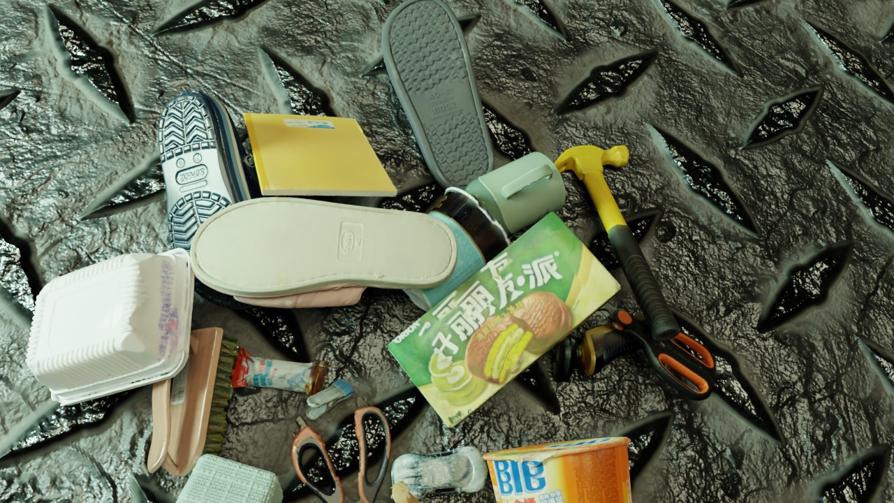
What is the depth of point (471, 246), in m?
0.70
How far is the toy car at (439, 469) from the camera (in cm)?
68.0
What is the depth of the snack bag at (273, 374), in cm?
69.7
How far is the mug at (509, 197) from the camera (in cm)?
78.8
